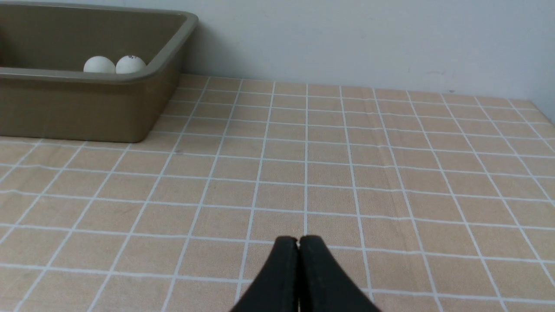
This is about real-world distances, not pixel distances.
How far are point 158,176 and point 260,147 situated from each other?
0.371 ft

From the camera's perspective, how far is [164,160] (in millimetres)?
410

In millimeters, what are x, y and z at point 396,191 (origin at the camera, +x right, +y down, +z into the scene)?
(109, 28, 386)

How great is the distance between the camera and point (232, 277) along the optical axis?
0.29 metres

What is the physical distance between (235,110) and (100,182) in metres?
0.19

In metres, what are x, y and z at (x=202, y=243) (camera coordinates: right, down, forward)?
(-0.068, 0.066, 0.319)

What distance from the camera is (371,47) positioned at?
55.0cm

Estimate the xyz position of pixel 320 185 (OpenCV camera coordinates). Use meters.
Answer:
(0.034, 0.022, 0.387)

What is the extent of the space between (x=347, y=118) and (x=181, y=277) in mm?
300

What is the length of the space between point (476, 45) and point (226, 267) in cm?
45.2

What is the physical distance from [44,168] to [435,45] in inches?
19.56

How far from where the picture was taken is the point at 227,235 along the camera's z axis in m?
0.33

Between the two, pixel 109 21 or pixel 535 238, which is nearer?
pixel 535 238

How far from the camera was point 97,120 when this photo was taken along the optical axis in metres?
0.41

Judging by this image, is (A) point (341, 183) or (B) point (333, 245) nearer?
(B) point (333, 245)

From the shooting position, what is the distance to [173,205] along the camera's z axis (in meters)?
0.35

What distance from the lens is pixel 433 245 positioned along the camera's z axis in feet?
1.08

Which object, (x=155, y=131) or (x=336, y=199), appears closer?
(x=336, y=199)

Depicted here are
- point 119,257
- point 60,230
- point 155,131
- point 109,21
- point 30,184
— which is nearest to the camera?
point 119,257

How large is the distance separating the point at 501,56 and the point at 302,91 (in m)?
0.28

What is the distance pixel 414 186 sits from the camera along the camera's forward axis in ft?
1.29

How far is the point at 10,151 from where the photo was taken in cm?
41.2

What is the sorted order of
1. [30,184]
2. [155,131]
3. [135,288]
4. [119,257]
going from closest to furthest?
[135,288] → [119,257] → [30,184] → [155,131]
